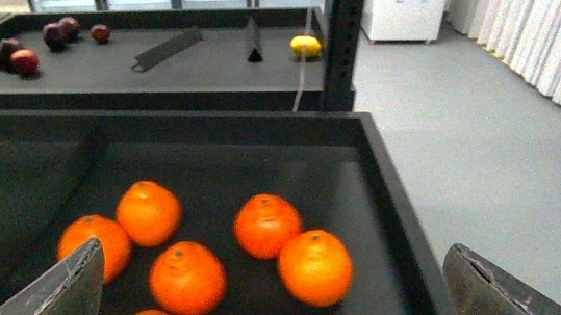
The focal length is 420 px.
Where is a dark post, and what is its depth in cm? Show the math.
Location: (349, 2)
Endpoints: (332, 7), (361, 11)
Size in pixels = √((361 − 332)² + (11 − 7)²) = 29 px
Physical size ≈ 5.3 cm
Depth = focal length × physical size / size in pixels = 420 × 5.3 / 29 = 76.8 cm
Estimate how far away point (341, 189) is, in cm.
73.0
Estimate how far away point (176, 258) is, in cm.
49.8
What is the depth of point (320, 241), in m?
0.510
